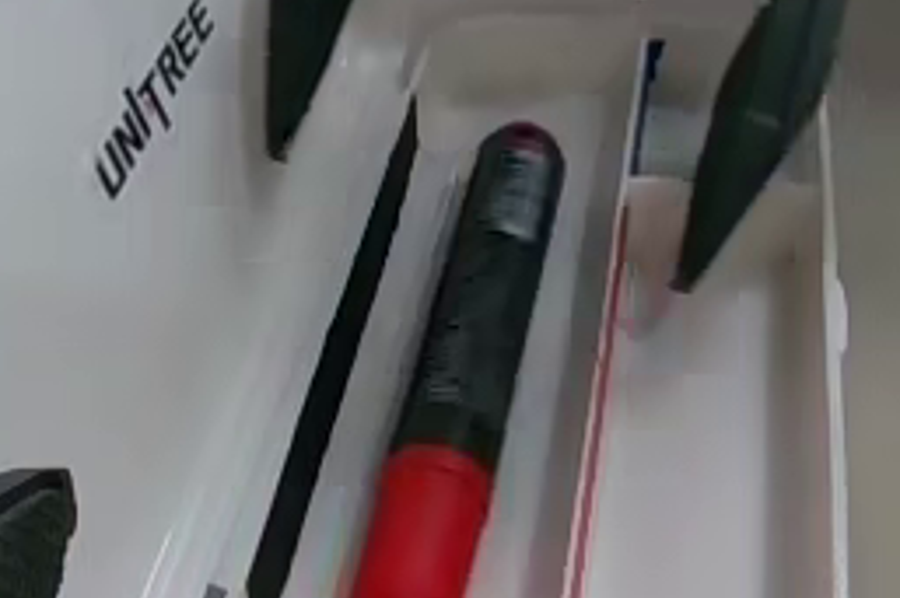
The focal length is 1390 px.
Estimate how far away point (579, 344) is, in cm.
25.4
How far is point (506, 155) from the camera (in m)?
0.27
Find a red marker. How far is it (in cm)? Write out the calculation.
Position in the image: (450, 393)
Opposite edges: (410, 384), (508, 410)
Span in pixels = √((508 - 410)² + (410 - 384)²) = 101 px
Real span ≈ 1.7 cm
Distance from the camera = focal length × real span / span in pixels = 1390 × 1.7 / 101 = 23.4 cm
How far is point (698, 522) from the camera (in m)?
0.23
